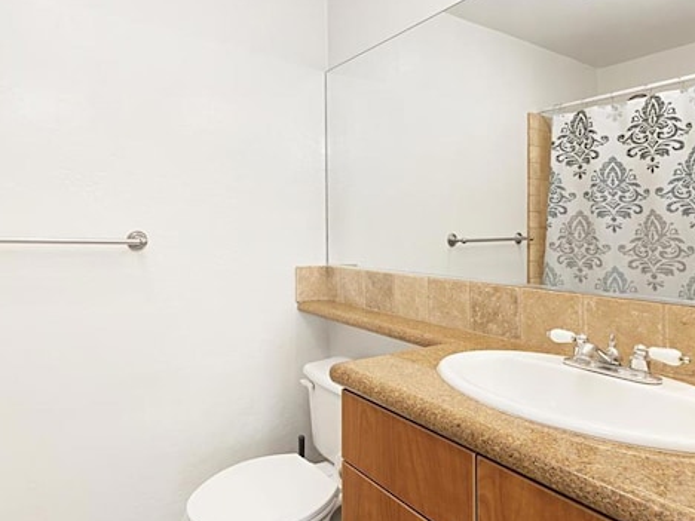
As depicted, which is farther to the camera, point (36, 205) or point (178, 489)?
point (178, 489)

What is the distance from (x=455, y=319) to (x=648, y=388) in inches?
23.7

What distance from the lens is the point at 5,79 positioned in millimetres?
1263

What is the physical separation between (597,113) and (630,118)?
0.24 feet

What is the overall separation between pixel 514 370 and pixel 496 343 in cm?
19

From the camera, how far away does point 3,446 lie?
50.5 inches

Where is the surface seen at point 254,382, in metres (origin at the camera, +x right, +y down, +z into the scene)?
(-0.37, 0.48, 1.79)

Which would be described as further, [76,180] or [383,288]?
[383,288]

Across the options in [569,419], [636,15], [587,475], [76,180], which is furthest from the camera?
[76,180]

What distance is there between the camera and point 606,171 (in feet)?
3.87

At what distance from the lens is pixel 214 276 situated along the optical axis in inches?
65.9

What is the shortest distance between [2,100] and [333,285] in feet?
4.30

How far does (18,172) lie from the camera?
50.8 inches

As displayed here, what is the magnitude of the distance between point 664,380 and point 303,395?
4.18 feet

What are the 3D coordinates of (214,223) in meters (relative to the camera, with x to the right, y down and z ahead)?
(-0.49, -0.14, 1.67)

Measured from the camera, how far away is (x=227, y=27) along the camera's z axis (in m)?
1.68

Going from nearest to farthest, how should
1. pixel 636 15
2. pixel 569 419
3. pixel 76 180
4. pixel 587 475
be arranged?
pixel 587 475 → pixel 569 419 → pixel 636 15 → pixel 76 180

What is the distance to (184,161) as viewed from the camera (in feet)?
5.22

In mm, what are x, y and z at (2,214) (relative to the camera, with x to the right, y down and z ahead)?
(-1017, -136, 1270)

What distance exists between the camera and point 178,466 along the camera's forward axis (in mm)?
1612

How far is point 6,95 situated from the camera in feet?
4.16

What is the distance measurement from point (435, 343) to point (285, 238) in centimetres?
79

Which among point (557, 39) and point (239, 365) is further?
point (239, 365)
